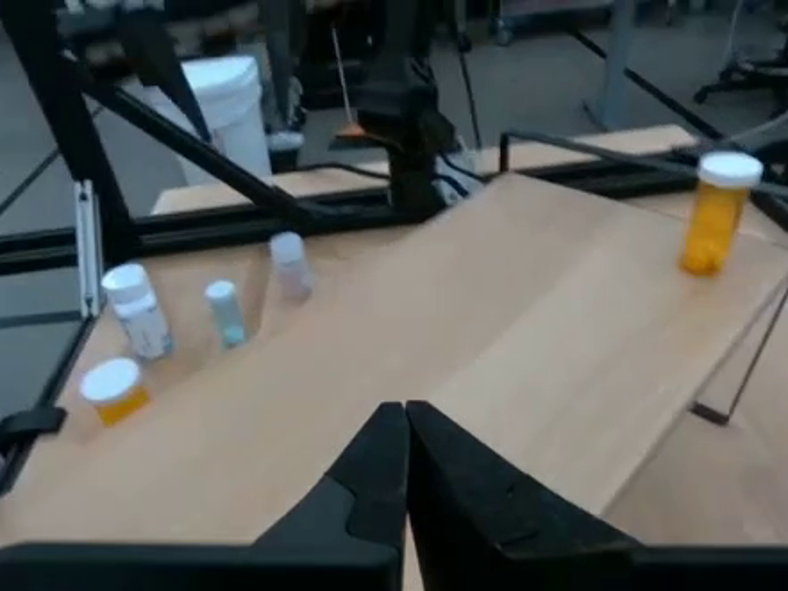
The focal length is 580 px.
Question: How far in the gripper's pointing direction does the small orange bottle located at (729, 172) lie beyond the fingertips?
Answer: 19.3cm

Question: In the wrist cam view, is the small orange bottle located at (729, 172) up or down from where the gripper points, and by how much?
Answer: up 2.7cm

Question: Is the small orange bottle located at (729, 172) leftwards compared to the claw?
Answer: no

